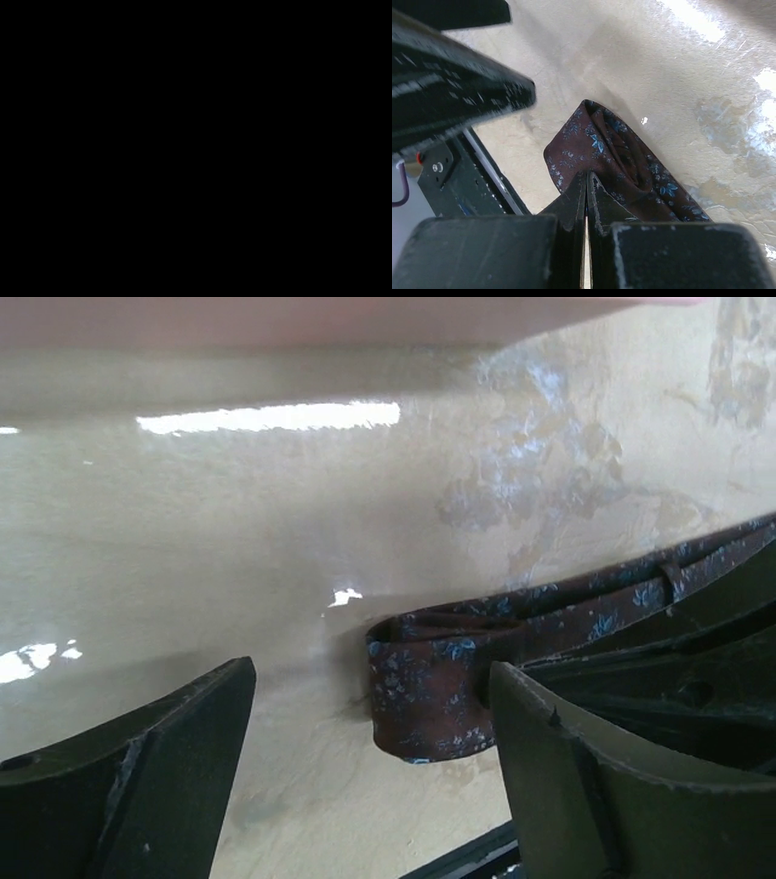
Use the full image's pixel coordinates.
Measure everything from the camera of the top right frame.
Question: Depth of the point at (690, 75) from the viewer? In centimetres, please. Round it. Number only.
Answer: 15

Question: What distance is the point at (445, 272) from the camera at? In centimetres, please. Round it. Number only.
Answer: 3

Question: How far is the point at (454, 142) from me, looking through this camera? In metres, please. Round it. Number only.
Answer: 0.29

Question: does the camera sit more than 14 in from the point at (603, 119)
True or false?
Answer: false

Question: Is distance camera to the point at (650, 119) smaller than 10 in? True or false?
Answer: true

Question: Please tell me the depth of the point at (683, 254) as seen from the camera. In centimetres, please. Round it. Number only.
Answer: 3

